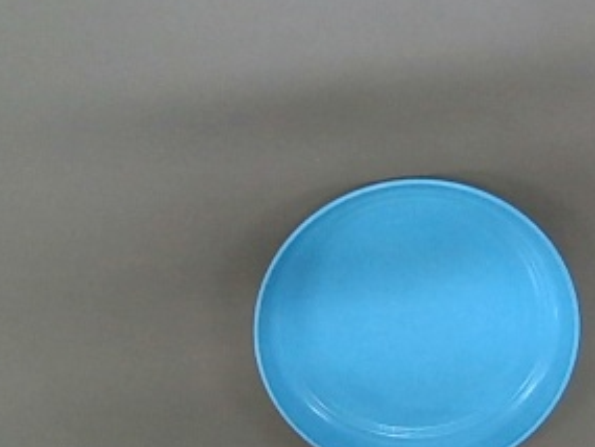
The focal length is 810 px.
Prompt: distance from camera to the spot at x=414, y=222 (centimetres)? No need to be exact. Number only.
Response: 49

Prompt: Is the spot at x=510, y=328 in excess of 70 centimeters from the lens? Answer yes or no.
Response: No.

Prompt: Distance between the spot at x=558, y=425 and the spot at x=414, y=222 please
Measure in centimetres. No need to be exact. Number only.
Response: 17

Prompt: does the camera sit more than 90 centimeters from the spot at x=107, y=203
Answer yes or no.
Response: No.

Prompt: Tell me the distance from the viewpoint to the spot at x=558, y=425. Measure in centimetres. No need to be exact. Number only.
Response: 53

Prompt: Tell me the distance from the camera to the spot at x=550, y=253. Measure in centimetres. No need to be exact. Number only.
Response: 47

